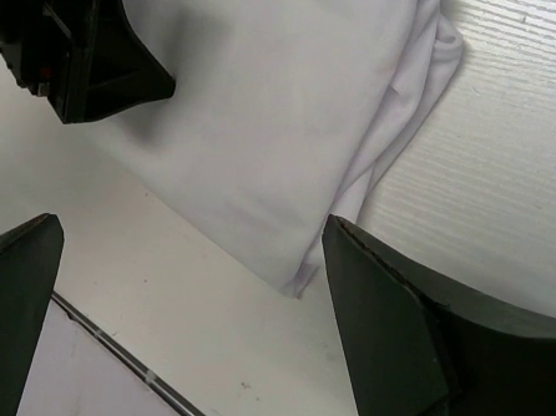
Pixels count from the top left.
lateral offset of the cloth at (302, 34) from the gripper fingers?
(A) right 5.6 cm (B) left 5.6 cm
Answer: (A)
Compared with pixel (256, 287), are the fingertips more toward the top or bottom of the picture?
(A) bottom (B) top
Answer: (B)
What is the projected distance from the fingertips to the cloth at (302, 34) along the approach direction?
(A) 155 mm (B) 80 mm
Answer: (A)
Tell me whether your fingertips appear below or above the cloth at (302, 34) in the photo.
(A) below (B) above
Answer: (A)
